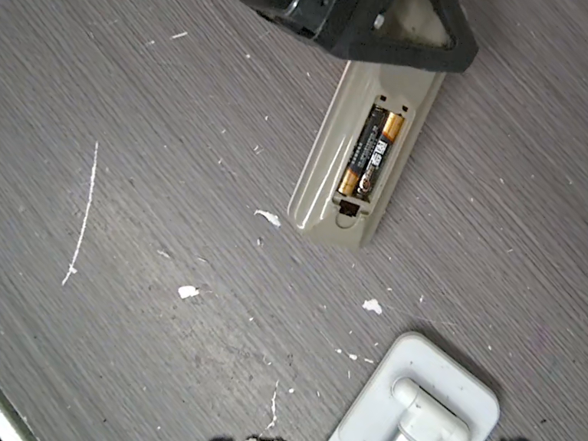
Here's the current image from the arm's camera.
Weighing the spot at 37,254 against the spot at 569,20 for camera distance, the nearer is the spot at 569,20.
The spot at 290,48 lies at roughly 29.8 cm from the camera.
The Euclidean distance from the spot at 137,47 to the spot at 37,254 measures 12.7 cm.
The distance from the camera to the spot at 176,267 is 31.5 cm.
